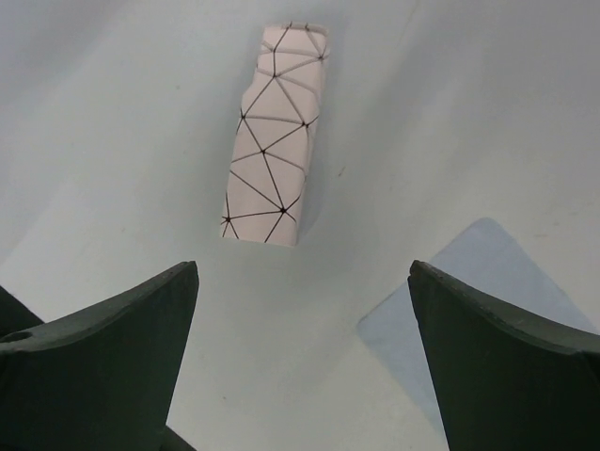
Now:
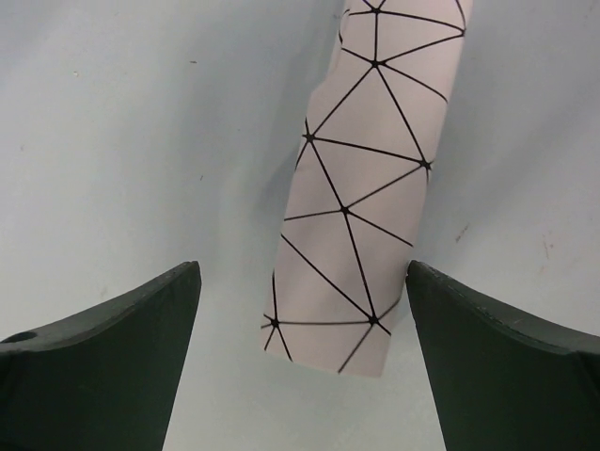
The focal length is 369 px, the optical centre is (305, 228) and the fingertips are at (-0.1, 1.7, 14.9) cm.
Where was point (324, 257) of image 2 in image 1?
[254, 179]
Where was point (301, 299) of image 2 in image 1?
[243, 204]
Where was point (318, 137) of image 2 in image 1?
[247, 116]
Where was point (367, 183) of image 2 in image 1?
[274, 136]
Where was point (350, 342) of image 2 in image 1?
[271, 223]
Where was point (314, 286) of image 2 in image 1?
[249, 195]
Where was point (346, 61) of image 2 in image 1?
[259, 77]
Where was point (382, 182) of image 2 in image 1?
[282, 135]
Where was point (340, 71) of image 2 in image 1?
[257, 81]
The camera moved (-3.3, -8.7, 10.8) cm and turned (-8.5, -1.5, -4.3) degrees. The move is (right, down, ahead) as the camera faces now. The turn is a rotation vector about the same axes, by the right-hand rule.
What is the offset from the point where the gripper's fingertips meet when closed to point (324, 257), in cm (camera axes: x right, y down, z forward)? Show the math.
In image 1: (254, 179)
Lens distortion: small
Without the rotation = (254, 179) rotated by (8.5, 1.5, 4.3) degrees = (268, 119)
Parallax in y = 119 − 257 = -138 px
Pixels from centre = 119 − 228 = -109 px
Depth = (focal length × move down − pixels from centre × move ahead) ÷ parallax = (369 × (-8.7) − (-109) × 10.8) ÷ (-138) = (-3210.3 − (-1177.2)) ÷ (-138) = -2033.1 ÷ (-138) = 14.7 cm
Right of the camera = (x − centre x) × depth ÷ focal length = (324 − 305) × 14.7 ÷ 369 = 0.8 cm
Down from the camera = (y − centre y) × depth ÷ focal length = (257 − 228) × 14.7 ÷ 369 = 1.2 cm
From the fingertips = (right, down, depth) − fingertips = (0.8, 1.2, 14.7) − (-0.1, 1.7, 14.9) = (0.9, -0.5, -0.2) cm
Would the fingertips close on that exact spot? yes
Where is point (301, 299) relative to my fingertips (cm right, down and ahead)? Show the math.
In image 1: (243, 204)
Lens distortion: small
Without the rotation = (243, 204) rotated by (8.5, 1.5, 4.3) degrees = (256, 144)
Parallax in y = 144 − 299 = -155 px
Pixels from centre = 144 − 228 = -84 px
Depth = (focal length × move down − pixels from centre × move ahead) ÷ parallax = (369 × (-8.7) − (-84) × 10.8) ÷ (-155) = (-3210.3 − (-907.2)) ÷ (-155) = -2303.1 ÷ (-155) = 14.9 cm
Right of the camera = (x − centre x) × depth ÷ focal length = (301 − 305) × 14.9 ÷ 369 = -0.2 cm
Down from the camera = (y − centre y) × depth ÷ focal length = (299 − 228) × 14.9 ÷ 369 = 2.9 cm
From the fingertips = (right, down, depth) − fingertips = (-0.2, 2.9, 14.9) − (-0.1, 1.7, 14.9) = (-0.1, 1.2, 0.0) cm
Would the fingertips close on that exact spot? yes
